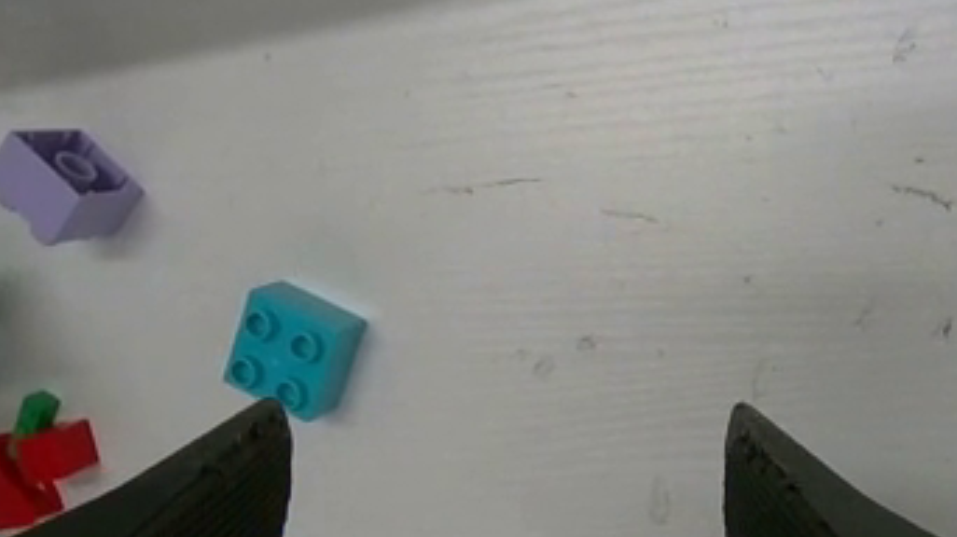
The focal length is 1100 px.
Question: If this photo were rotated 180 degrees, which would then sit nearer the top edge, the light blue brick at [298, 342] or the purple lego at [54, 177]?
Answer: The light blue brick

Question: Suppose the planner flips the frame vertically. Which side, left or right, holds the light blue brick at [298, 342]?
Answer: Left

Question: In standard image coordinates, where y grows downward, which of the purple lego at [54, 177] or the light blue brick at [298, 342] has the larger y value?
Answer: The light blue brick

Question: If you stuck a marker halfway between the purple lego at [54, 177] and the light blue brick at [298, 342], which side of the marker would the light blue brick at [298, 342] be on, right or left?
Answer: Right

